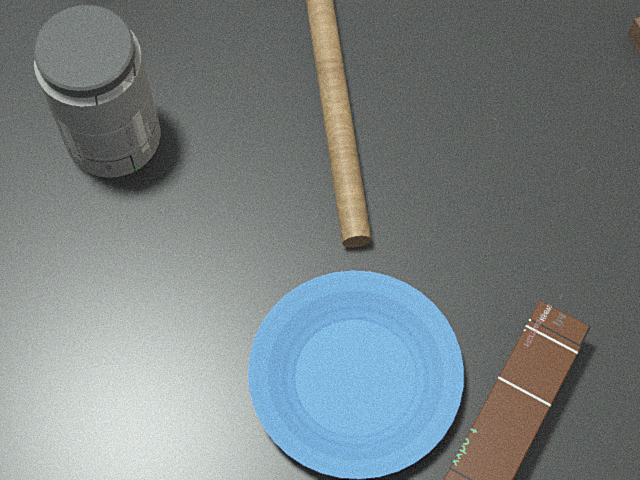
I want to know how far the plate seen at [355, 374] is from the camera. A rough figure will do. Reply in plain English.
=> Estimated at 38 in.
I want to know how far the jar seen at [97, 90] is from the camera. A rough figure will do. Reply in plain English.
=> Estimated at 36 in.
I want to know how far the spot at [374, 347] is from the camera. A rough figure will do. Reply in plain English.
=> Estimated at 39 in.
I want to know how far the spot at [479, 162] is from the camera. A rough figure will do. Reply in plain English.
=> Estimated at 41 in.
I want to know how far the spot at [85, 423] is from the camera. A rough figure will do. Reply in plain English.
=> Estimated at 38 in.
I want to know how far the spot at [288, 451] is from the camera. A rough figure will do. Reply in plain English.
=> Estimated at 37 in.
